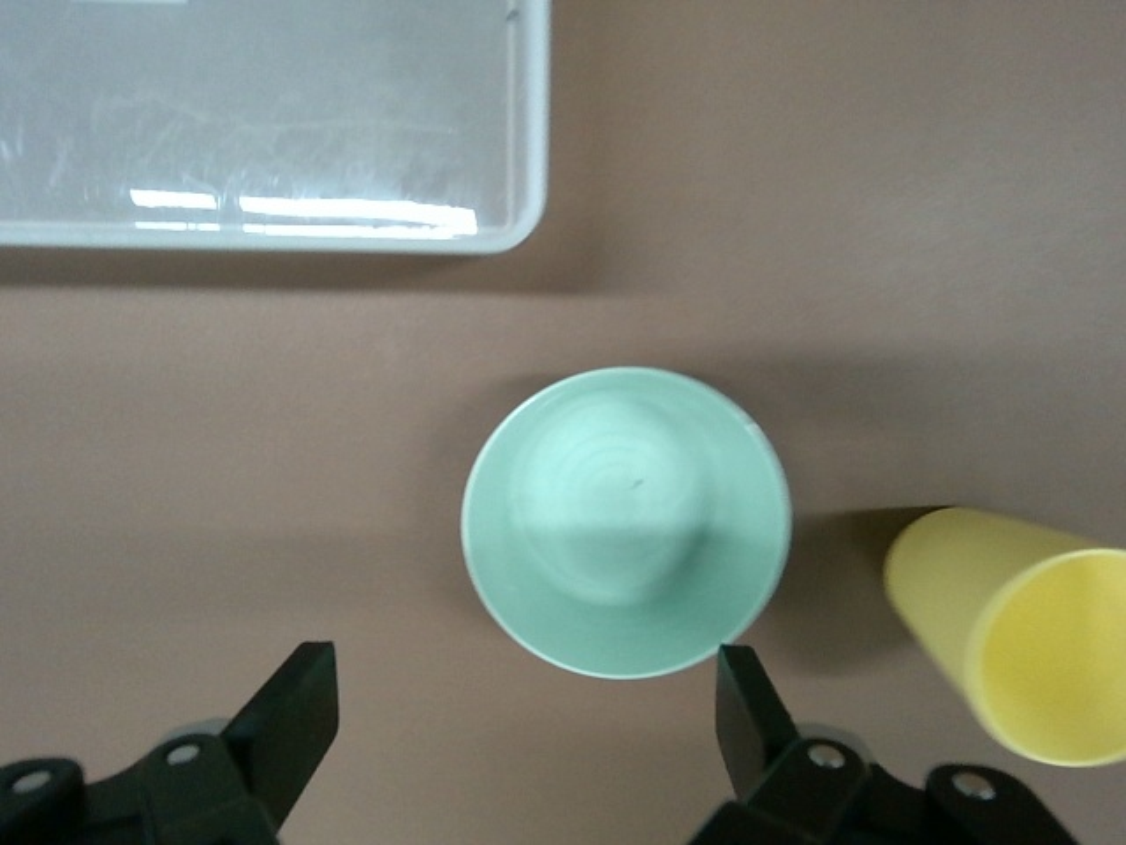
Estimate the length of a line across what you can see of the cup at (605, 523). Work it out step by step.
Actual size ~ 12.2 cm
Edge pixels: (461, 523), (789, 523)
Apparent size = 789 - 461 = 328 px
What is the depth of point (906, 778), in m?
0.320
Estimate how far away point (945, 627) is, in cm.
24.1
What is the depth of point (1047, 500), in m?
0.297
